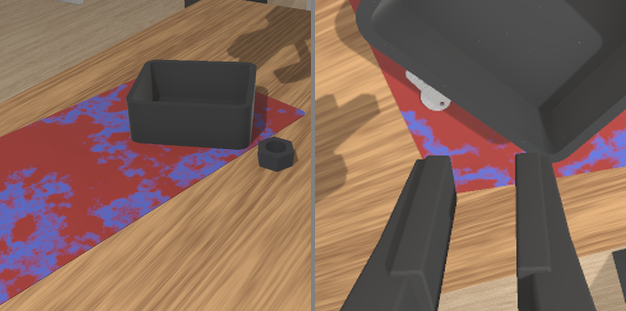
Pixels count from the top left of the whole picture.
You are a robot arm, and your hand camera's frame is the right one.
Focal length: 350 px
the bin at pixel (525, 10) camera depth ... 22.9 centimetres
Euclidean distance the key at pixel (428, 95) to the spot at pixel (610, 241) ... 25.4 centimetres
the key at pixel (428, 95)/the spot at pixel (466, 290) closer to camera ... the key at pixel (428, 95)
the spot at pixel (426, 110) camera range ... 29.2 centimetres
measured depth of the spot at pixel (610, 241) ... 37.5 centimetres
the spot at pixel (390, 95) vs the spot at pixel (620, 29) farther ... the spot at pixel (390, 95)
farther target (the spot at pixel (350, 286), the spot at pixel (324, 222)) ... the spot at pixel (350, 286)
the spot at pixel (466, 290) → the bin at pixel (525, 10) length ... 157.2 centimetres
